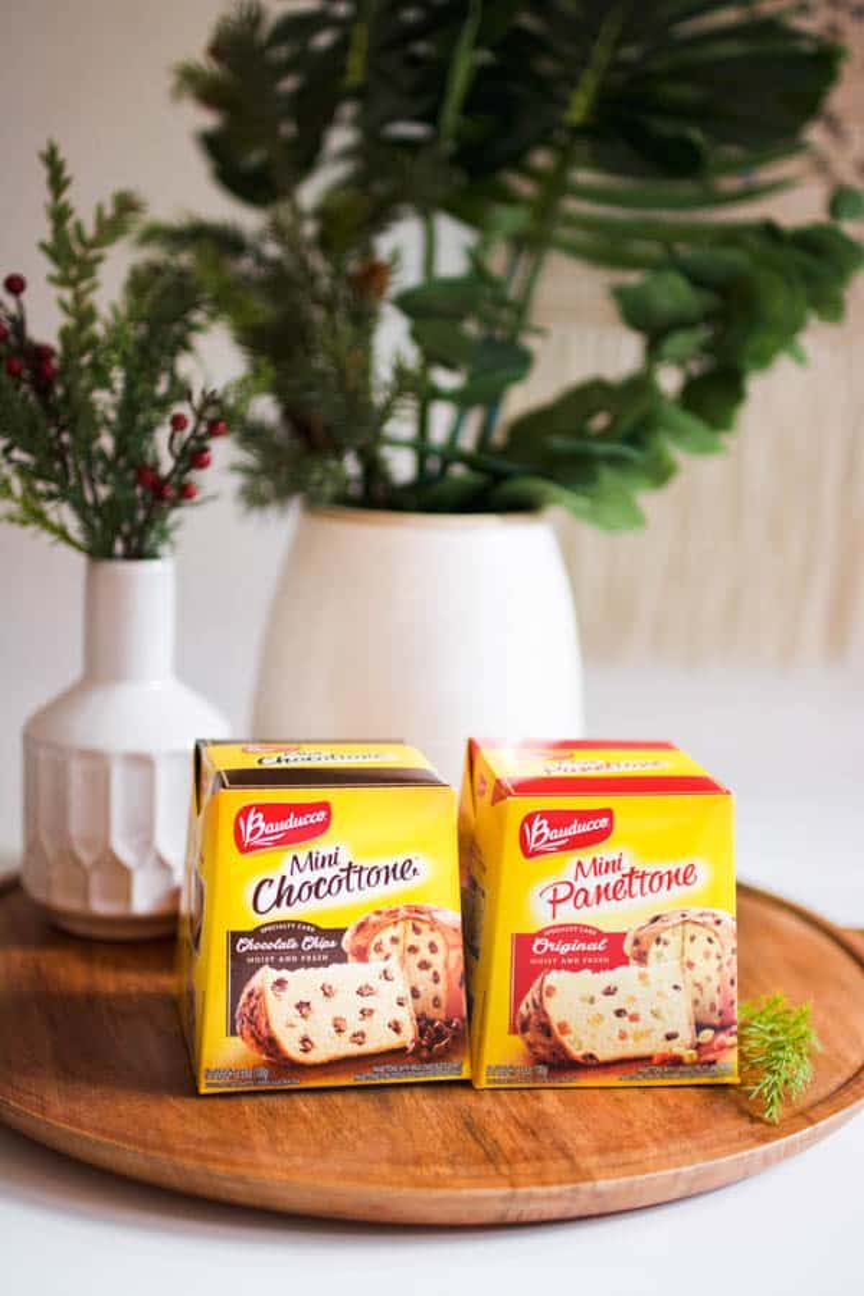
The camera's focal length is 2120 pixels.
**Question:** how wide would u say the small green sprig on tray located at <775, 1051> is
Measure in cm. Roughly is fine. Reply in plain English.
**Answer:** To grasp the small green sprig on tray located at <775, 1051>, the gripper must open about 3 cm.

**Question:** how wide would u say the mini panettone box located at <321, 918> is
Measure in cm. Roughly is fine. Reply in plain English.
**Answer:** To grasp the mini panettone box located at <321, 918>, the gripper must open about 9 cm.

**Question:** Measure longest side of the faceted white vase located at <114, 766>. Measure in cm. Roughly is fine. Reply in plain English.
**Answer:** The physical length of the faceted white vase located at <114, 766> comes to roughly 14 cm.

